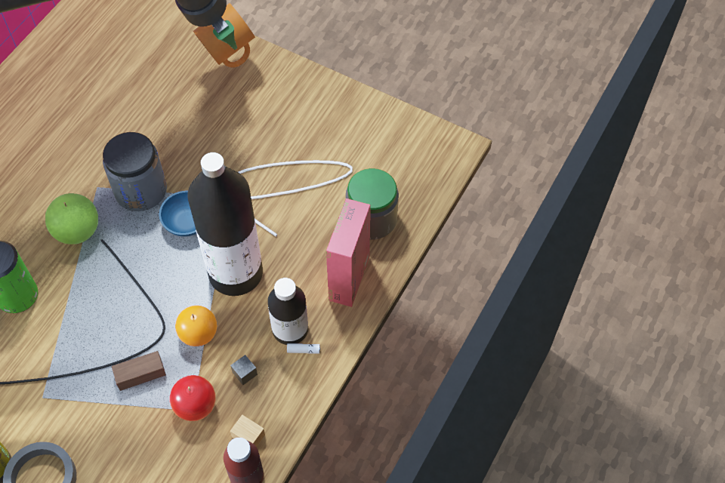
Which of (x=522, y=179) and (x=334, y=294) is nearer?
(x=334, y=294)

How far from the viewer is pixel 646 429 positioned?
7.328 ft

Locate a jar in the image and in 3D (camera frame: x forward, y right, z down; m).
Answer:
(134,171), at (1.628, -0.357, -0.109)

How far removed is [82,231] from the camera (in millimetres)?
1646

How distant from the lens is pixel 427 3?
9.327 feet

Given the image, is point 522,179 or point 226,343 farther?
point 522,179

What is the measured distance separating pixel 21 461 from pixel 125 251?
37.1 cm

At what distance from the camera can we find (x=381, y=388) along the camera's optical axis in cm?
227.8

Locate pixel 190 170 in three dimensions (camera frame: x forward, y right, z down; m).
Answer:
(1.766, -0.292, -0.120)

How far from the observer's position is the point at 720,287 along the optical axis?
2408 millimetres

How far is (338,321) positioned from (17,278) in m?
0.490

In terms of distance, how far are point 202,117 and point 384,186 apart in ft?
1.273

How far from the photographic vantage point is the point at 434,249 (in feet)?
8.054

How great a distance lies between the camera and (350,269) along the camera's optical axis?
5.020ft

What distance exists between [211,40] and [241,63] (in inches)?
3.82

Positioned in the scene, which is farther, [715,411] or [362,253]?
[715,411]

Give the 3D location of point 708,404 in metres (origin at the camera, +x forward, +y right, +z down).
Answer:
(2.263, 0.754, 0.356)

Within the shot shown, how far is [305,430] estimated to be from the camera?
153.6cm

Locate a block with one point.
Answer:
(248,430)
